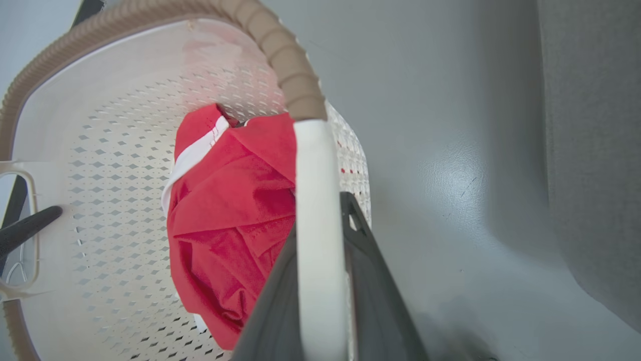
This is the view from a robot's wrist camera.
- Tell me which of the point at 71,231 and the point at 195,247 sits nearer to the lens.
- The point at 195,247.
- Tell me which of the point at 217,268 and the point at 87,292 sits nearer to the lens.
- The point at 217,268.
- What distance separates the point at 71,231 from the point at 217,268?
- Approx. 15.3 centimeters.
- From the point at 195,247, how far is the point at 137,83?
- Approx. 11.7 centimeters.
- Tell me the distance from the viewpoint to the point at 60,109.
- Approx. 15.9 centimeters.
